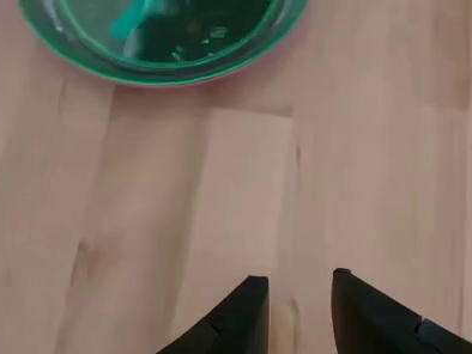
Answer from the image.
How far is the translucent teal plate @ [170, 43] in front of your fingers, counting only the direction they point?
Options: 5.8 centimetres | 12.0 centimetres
12.0 centimetres

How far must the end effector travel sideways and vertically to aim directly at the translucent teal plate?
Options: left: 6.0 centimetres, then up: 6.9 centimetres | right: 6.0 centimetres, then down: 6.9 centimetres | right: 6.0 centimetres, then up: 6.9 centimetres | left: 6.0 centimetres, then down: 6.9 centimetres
left: 6.0 centimetres, then up: 6.9 centimetres

